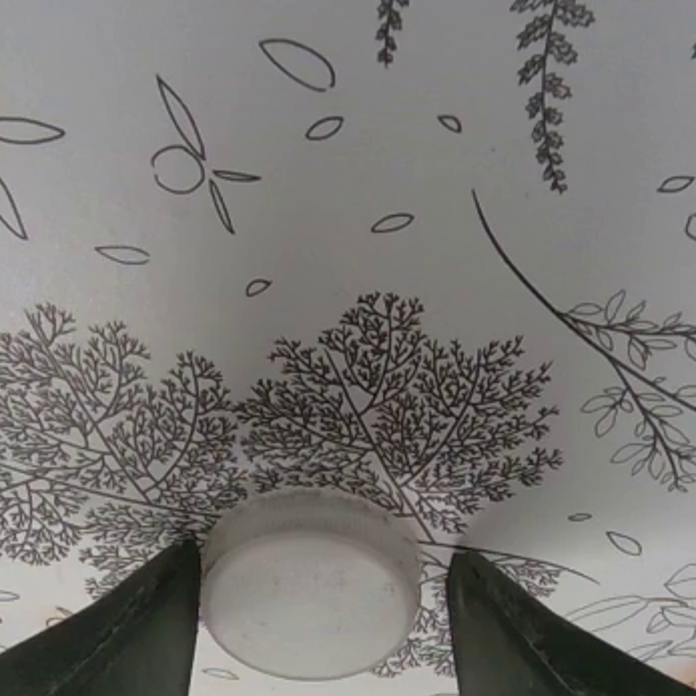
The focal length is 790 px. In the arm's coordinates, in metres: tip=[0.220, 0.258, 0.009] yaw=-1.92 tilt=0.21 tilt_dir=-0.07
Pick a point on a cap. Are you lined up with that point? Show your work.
Cap: at (311, 582)
Spot straight below the gripper: (321, 563)
Gap right in the picture ≈ -0.001 m
Gap up in the picture ≈ 0.004 m
Picture right, in the arm's axes = (cos(yaw), sin(yaw)) = (cos(-1.92), sin(-1.92)) = (-0.342, -0.940)
Picture up, in the arm's axes = (-sin(yaw), cos(yaw)) = (0.940, -0.342)
Move = gap right · picture right + gap up · picture up = -0.001 · (-0.342, -0.940) + 0.004 · (0.940, -0.342) = (0.004, 0.000) m
Target = tip + move = (0.220, 0.258) + (0.004, 0.000) = (0.224, 0.258) m
Length of the move = √(0.004² + 0.000²) = 0.004 m
Lined up (within 0.02 m)? 0.004 < 0.02, so yes
